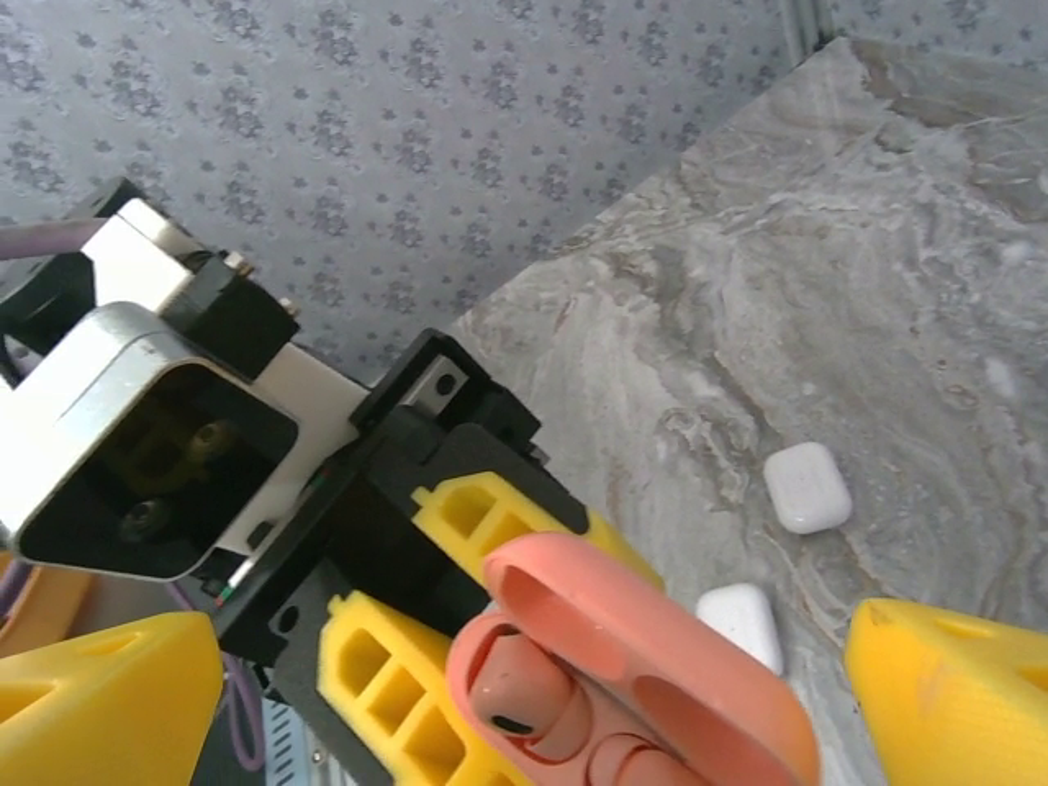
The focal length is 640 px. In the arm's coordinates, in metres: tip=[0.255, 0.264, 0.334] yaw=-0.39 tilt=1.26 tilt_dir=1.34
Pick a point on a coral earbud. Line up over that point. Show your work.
Coral earbud: at (526, 696)
Where the gripper would land: (571, 667)
Gap right in the picture ≈ -0.008 m
Gap up in the picture ≈ -0.003 m
Picture right, in the arm's axes = (cos(yaw), sin(yaw)) = (cos(-0.39), sin(-0.39)) = (0.925, -0.380)
Picture up, in the arm's axes = (-sin(yaw), cos(yaw)) = (0.380, 0.925)
Move = gap right * picture right + gap up * picture up = -0.008 * (0.925, -0.380) + (-0.003) * (0.380, 0.925) = (-0.009, 0.000) m
Goal = tip + move = (0.255, 0.264) + (-0.009, 0.000) = (0.246, 0.264) m
Length of the move = sqrt((-0.009)^2 + 0.000^2) = 0.009 m
Lined up to begin with (within 0.02 m)? 0.009 < 0.02, so yes
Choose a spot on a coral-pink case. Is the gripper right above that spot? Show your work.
Coral-pink case: at (690, 691)
Where the gripper would land: (571, 667)
Gap right in the picture ≈ 0.018 m
Gap up in the picture ≈ -0.007 m
Picture right, in the arm's axes = (cos(yaw), sin(yaw)) = (cos(-0.39), sin(-0.39)) = (0.925, -0.380)
Picture up, in the arm's axes = (-sin(yaw), cos(yaw)) = (0.380, 0.925)
Move = gap right * picture right + gap up * picture up = 0.018 * (0.925, -0.380) + (-0.007) * (0.380, 0.925) = (0.014, -0.013) m
Goal = tip + move = (0.255, 0.264) + (0.014, -0.013) = (0.269, 0.251) m
Length of the move = sqrt(0.014^2 + (-0.013)^2) = 0.019 m
Lined up (within 0.02 m)? 0.019 < 0.02, so yes
